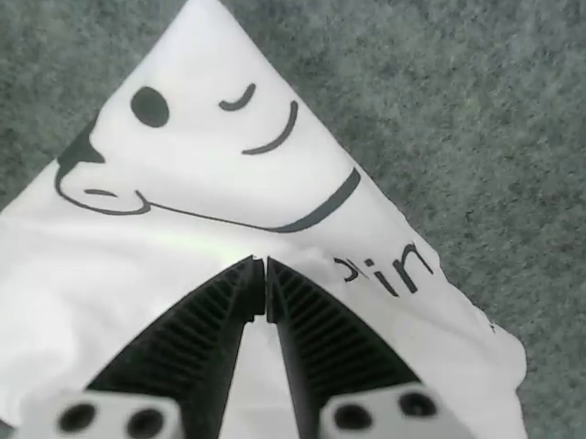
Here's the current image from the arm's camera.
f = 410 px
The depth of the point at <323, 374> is 3.4 in.
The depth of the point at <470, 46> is 5.3 in.
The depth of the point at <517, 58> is 5.4 in.
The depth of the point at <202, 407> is 3.2 in.
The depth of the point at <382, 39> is 5.3 in.
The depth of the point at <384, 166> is 5.8 in.
